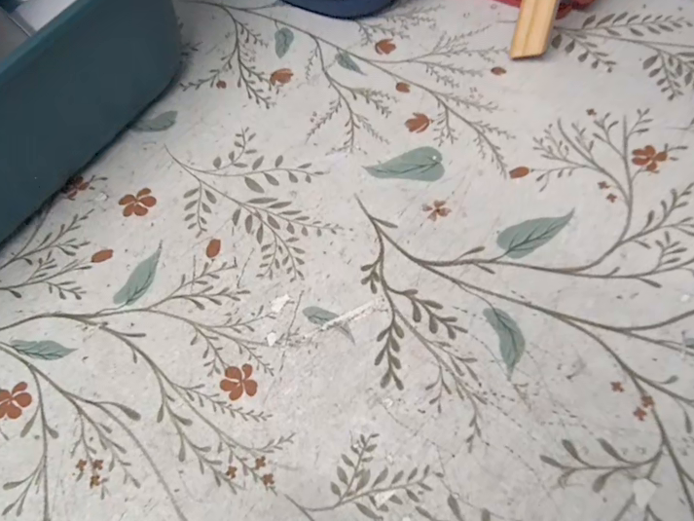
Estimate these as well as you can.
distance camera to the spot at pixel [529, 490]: 197 mm
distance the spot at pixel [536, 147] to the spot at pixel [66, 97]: 201 mm
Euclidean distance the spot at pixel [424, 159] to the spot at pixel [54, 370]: 171 mm
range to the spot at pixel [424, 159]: 289 mm
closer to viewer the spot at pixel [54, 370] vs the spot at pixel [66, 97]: the spot at pixel [54, 370]
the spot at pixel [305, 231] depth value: 275 mm
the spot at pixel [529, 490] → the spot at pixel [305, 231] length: 132 mm
